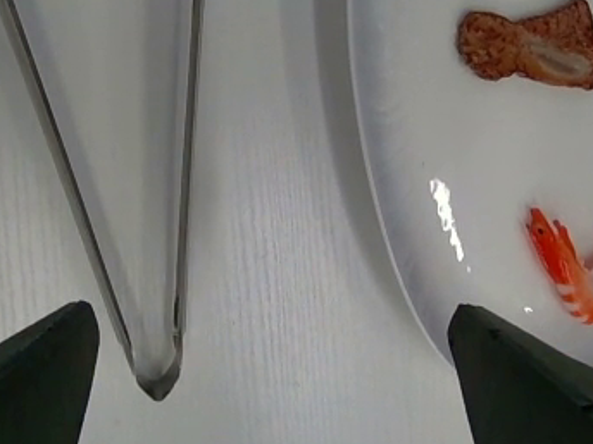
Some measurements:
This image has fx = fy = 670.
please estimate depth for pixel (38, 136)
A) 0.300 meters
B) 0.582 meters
A

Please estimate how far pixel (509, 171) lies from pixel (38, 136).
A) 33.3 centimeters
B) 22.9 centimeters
B

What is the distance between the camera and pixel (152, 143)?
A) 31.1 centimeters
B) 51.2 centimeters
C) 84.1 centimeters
A

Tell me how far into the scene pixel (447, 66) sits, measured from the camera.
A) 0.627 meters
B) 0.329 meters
B

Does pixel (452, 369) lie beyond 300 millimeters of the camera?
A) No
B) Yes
B

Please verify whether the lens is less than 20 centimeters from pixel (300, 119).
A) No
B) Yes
A

